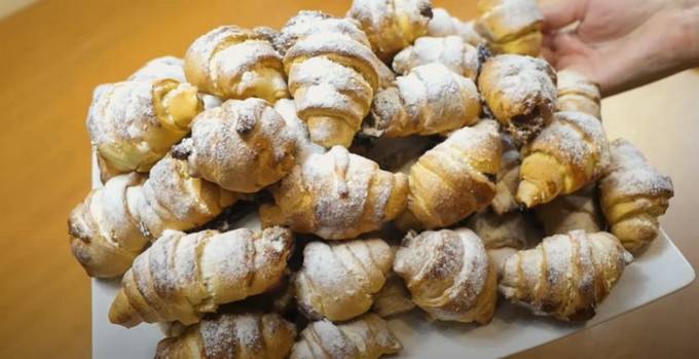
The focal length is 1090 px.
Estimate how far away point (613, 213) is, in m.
0.615
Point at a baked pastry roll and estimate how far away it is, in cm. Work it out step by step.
Pixel: (199, 275)
Edges: (111, 306), (292, 244)
Size in the image = √((292 − 111)² + (306 − 244)²) = 191 px
Physical size ≈ 9.8 cm
Depth = focal length × physical size / size in the image = 1090 × 9.8 / 191 = 55.9 cm
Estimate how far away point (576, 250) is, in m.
0.579
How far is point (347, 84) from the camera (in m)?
0.583
